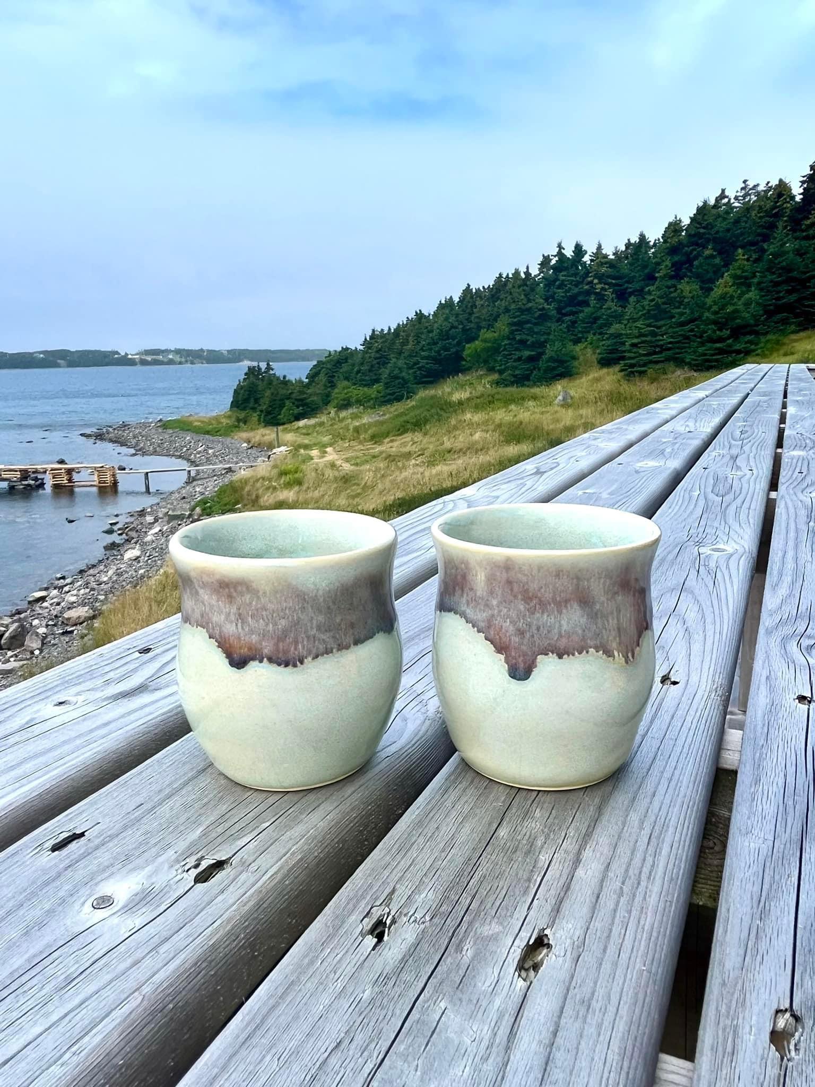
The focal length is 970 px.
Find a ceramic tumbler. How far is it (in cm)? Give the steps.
Pixel: (545, 638)
Edges: (542, 503), (545, 788)
Span in pixels = √((545 - 542)² + (788 - 503)²) = 285 px
Real span ≈ 9.8 cm
Distance = focal length × real span / span in pixels = 970 × 9.8 / 285 = 33.4 cm
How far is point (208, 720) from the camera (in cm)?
33.8
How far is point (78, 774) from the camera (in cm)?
35.6
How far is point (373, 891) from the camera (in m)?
0.304
